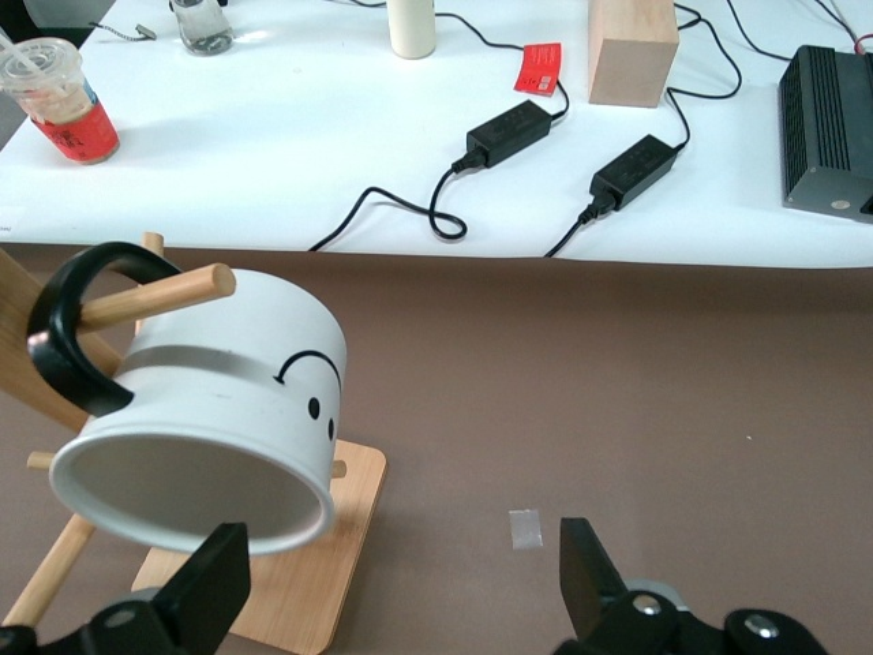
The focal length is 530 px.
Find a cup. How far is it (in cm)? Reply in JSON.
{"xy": [52, 89], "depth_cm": 60.7}
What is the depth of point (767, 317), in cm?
53.4
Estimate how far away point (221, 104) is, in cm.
74.5
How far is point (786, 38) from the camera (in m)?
0.806
